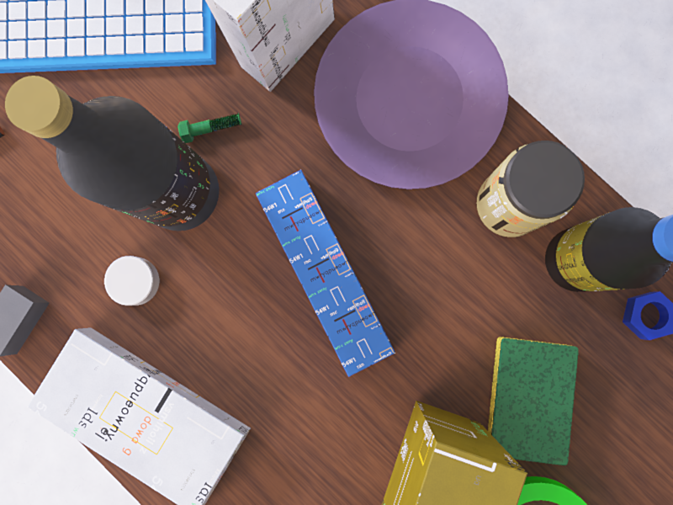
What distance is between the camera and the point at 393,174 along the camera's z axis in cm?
65.9

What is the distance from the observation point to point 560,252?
61.0cm

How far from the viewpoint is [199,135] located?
687mm

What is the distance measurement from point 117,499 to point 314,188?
0.848 metres

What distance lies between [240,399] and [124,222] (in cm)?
20.1

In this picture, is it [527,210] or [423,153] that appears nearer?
[527,210]

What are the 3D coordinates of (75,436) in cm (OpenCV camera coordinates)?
(-23.1, 16.3, 63.4)

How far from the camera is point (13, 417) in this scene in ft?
4.202

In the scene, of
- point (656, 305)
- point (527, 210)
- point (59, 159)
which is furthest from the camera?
point (656, 305)

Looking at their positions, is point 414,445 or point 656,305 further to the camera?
point 656,305

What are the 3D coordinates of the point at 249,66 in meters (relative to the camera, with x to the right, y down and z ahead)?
(-0.079, -0.169, 0.652)

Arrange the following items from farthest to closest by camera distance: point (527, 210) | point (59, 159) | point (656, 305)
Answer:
point (656, 305), point (527, 210), point (59, 159)

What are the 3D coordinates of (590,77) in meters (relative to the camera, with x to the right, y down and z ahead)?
(0.454, -0.313, 1.279)

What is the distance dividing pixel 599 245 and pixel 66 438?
1.065m

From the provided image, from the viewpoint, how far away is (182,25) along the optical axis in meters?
0.678

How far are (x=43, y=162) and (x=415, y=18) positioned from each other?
382mm

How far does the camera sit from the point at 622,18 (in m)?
1.284

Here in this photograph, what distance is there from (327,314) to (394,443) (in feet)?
0.453

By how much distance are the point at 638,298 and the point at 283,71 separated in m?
0.385

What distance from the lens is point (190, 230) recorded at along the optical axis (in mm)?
681

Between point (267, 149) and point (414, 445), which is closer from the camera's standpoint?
point (414, 445)

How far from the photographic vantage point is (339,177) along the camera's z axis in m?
0.678

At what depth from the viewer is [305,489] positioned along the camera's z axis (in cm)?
65.9
